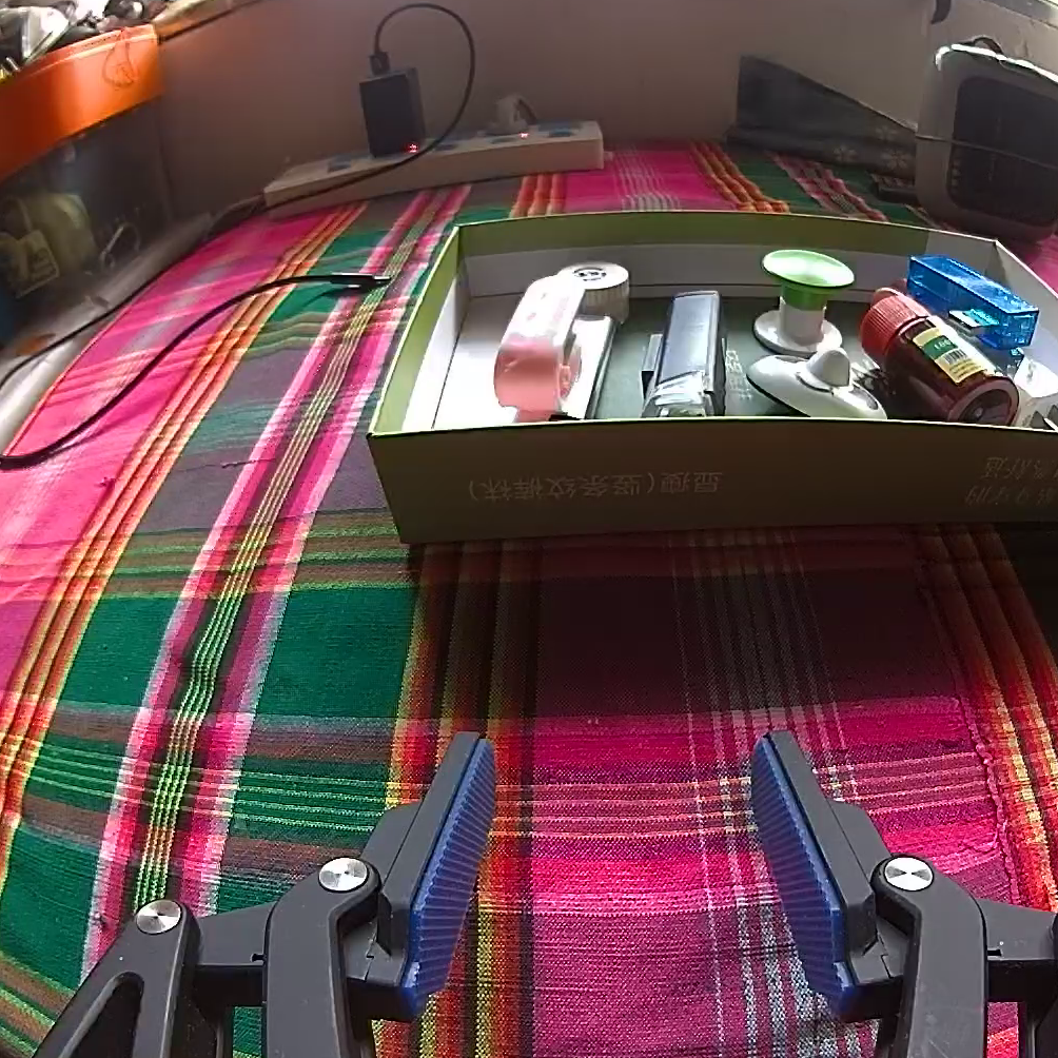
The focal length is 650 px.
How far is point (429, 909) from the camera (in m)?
0.07
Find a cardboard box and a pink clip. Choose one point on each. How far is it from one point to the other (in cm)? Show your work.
Cardboard box: at (600, 472), depth ≈ 14.5 cm
Pink clip: at (535, 368), depth ≈ 16.1 cm
Offset in the image plane ≈ 3.5 cm
Depth offset = 16.1 - 14.5 = 1.6 cm
Total distance = sqrt(offset in the image plane^2 + depth offset^2) = sqrt(3.5^2 + 1.6^2) = 3.8 cm
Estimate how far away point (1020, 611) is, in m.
0.15
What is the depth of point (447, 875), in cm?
8.2
